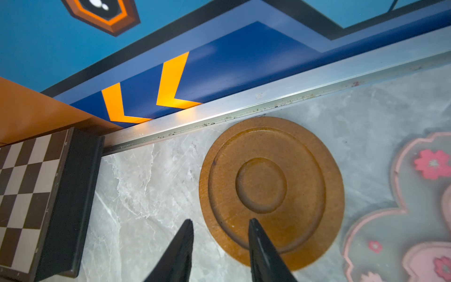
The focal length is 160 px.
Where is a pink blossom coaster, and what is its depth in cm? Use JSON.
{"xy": [398, 241], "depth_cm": 9.7}
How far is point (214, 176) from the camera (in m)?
0.14
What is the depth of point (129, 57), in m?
0.14
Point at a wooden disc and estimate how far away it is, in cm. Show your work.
Pixel: (271, 176)
Opposite edges: (199, 184), (344, 201)
Size in pixels = sqrt((344 - 199)^2 + (201 - 184)^2) = 146 px
True size ≈ 10.8 cm
Distance = focal length * true size / size in pixels = 160 * 10.8 / 146 = 11.8 cm
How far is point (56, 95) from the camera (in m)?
0.17
